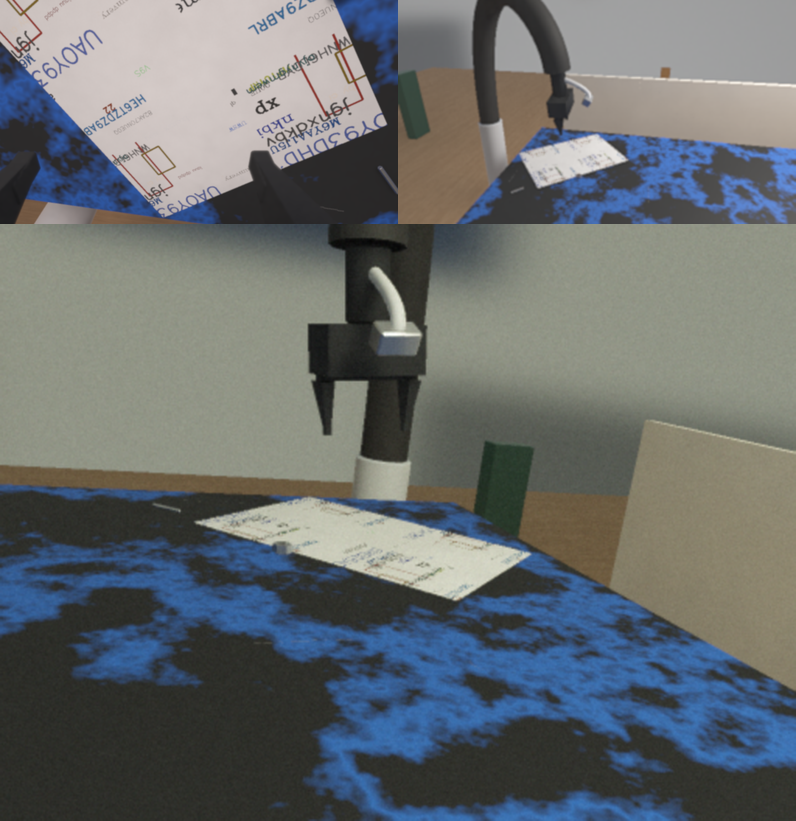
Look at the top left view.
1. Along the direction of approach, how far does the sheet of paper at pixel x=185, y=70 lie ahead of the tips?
~10.8 centimeters
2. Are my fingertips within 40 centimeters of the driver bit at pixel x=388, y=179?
Yes
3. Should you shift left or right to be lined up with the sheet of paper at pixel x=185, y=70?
Right
